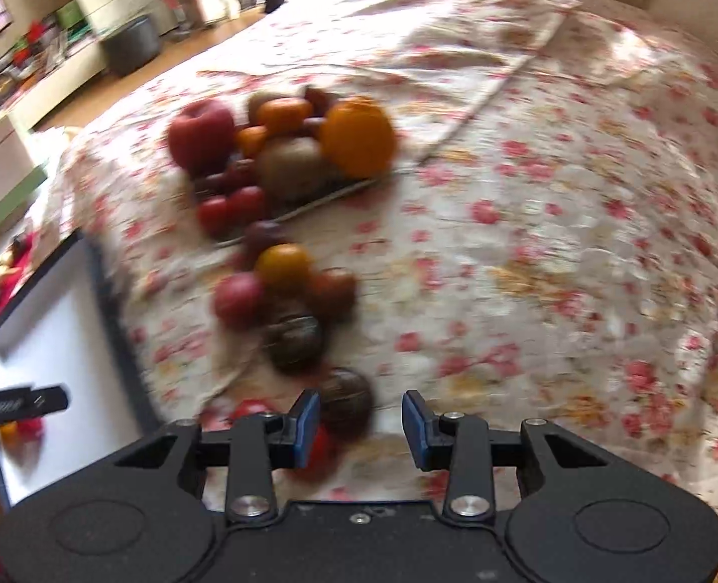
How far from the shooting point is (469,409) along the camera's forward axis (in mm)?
208

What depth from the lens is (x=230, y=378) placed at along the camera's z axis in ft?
0.780

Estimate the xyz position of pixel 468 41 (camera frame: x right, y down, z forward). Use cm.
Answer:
(14.4, -33.6, 40.4)

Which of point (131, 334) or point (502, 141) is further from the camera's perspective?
point (502, 141)

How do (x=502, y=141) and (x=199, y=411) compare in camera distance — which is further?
(x=502, y=141)

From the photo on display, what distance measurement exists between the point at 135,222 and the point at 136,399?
18.5cm

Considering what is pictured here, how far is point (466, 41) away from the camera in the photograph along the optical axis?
0.403m

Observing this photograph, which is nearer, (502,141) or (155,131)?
(502,141)

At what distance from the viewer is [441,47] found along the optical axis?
1.301ft

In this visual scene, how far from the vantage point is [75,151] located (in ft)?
1.552

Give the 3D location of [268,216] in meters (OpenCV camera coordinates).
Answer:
(-0.073, -0.061, 0.293)

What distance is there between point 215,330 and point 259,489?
0.214 metres

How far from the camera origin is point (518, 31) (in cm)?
42.0

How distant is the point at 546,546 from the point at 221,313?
0.766 feet

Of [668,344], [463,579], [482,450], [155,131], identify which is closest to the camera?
[463,579]

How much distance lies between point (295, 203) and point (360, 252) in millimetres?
75

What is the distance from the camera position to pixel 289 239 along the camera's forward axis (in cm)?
29.2

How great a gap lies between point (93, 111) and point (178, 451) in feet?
7.473

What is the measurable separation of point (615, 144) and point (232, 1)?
242.9cm

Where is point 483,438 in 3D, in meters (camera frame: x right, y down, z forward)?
(0.029, 0.034, 0.079)

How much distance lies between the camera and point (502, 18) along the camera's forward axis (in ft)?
1.414

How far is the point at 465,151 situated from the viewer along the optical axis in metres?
0.303

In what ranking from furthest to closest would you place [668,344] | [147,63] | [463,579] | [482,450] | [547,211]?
[147,63], [547,211], [668,344], [482,450], [463,579]
